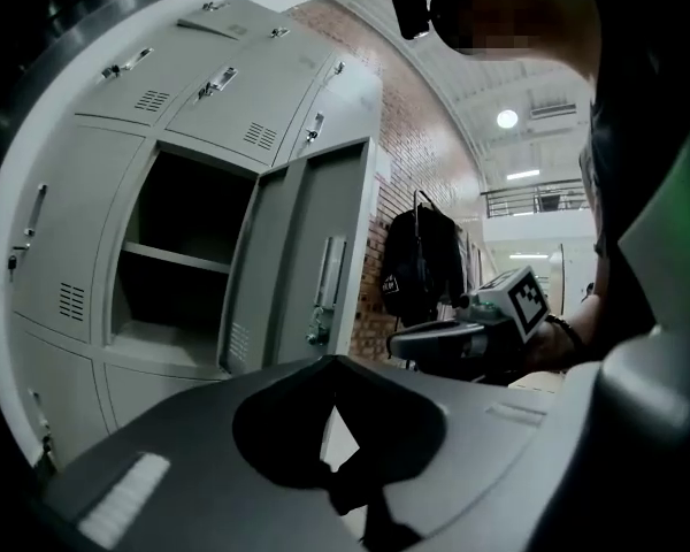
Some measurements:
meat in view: false
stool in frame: false
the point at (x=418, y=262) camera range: 34.9in
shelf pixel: (x=179, y=259)
